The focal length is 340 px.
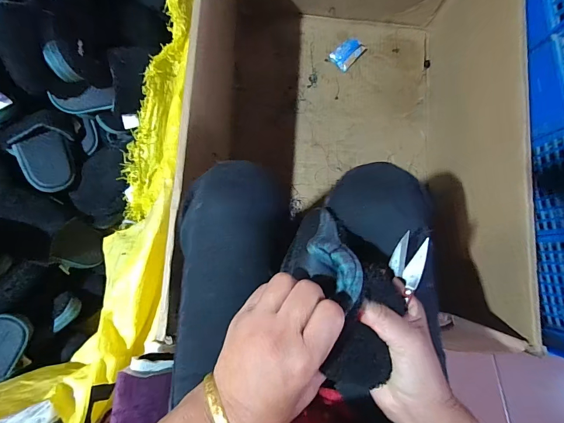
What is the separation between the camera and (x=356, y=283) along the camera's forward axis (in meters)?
0.26

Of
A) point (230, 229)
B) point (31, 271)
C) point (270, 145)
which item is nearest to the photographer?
point (230, 229)

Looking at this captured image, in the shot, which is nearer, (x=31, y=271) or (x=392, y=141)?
(x=31, y=271)

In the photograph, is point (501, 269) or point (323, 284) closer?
point (323, 284)

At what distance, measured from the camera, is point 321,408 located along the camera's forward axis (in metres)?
0.35

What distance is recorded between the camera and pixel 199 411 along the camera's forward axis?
0.23 m

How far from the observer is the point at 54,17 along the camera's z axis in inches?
19.16

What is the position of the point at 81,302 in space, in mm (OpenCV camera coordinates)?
(-395, 180, 662)

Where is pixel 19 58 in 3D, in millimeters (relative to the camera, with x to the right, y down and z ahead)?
(-367, -214, 470)

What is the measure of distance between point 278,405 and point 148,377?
0.927ft

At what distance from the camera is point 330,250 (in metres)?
0.27

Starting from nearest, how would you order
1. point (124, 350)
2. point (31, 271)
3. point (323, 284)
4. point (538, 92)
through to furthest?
point (323, 284) → point (124, 350) → point (538, 92) → point (31, 271)

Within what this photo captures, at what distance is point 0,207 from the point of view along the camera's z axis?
574 millimetres

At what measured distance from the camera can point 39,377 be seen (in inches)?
20.32

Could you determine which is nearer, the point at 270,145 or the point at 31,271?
the point at 31,271

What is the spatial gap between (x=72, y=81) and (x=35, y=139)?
0.15 meters

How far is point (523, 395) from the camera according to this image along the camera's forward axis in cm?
154.0

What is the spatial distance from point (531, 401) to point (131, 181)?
190.3 centimetres

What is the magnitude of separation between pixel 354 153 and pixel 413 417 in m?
0.59

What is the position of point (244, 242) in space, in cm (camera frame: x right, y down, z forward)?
(-3.8, 3.1, 34.1)

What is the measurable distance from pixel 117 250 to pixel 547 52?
78.7 cm

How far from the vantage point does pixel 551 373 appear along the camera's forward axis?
4.637 ft

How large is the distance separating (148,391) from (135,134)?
401mm
